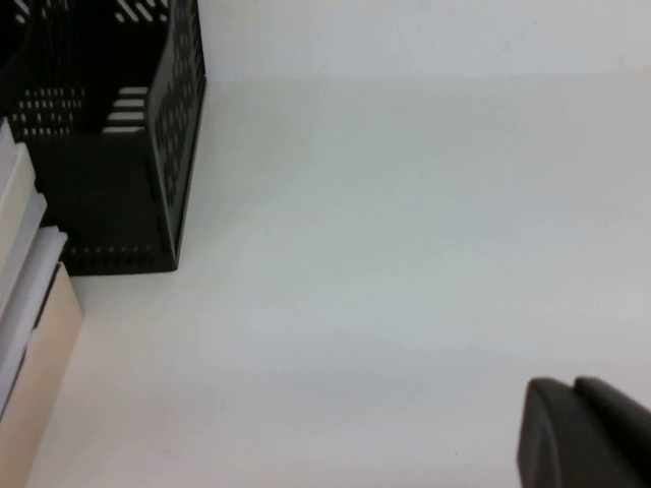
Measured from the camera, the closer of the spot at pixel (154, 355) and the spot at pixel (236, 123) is the spot at pixel (154, 355).
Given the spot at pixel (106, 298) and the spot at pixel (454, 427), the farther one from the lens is the spot at pixel (106, 298).
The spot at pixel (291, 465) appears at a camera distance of 276 millimetres.
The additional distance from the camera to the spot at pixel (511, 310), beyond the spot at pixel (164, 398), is 50 millimetres.
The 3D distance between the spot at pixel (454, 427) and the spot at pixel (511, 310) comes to 90 millimetres.
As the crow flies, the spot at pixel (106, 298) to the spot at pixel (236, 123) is 214 millimetres.
